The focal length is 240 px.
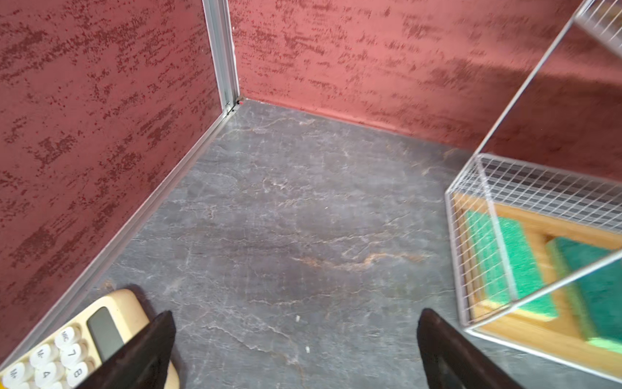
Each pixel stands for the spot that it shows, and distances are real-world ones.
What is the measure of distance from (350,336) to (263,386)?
3.89 inches

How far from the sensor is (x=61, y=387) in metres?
0.201

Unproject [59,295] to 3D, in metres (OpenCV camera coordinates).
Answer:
(-0.323, 0.120, 0.300)

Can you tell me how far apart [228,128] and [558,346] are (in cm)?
52.9

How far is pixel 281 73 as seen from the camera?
0.508 metres

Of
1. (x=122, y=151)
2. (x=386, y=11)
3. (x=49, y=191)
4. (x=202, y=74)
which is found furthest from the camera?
(x=202, y=74)

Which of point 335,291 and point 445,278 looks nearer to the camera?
point 335,291

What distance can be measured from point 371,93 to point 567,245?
13.99 inches

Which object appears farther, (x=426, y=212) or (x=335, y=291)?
(x=426, y=212)

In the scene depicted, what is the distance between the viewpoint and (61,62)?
0.238m

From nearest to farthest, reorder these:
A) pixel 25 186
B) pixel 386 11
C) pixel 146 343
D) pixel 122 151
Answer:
pixel 146 343 < pixel 25 186 < pixel 122 151 < pixel 386 11

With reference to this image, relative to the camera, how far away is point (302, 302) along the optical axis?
29.0 centimetres

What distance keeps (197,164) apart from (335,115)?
12.06 inches

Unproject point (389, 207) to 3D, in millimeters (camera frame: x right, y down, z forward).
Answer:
(118, 18, 386)

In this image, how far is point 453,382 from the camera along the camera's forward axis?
84mm

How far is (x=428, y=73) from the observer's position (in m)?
0.437

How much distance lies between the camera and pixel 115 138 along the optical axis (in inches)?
12.65

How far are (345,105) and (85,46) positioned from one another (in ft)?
1.385

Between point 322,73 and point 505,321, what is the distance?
17.62 inches

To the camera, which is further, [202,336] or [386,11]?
[386,11]

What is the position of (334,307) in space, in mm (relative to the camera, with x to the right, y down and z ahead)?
(26, 121, 291)

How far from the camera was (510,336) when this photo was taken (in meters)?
0.279

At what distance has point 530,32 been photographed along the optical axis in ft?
1.198
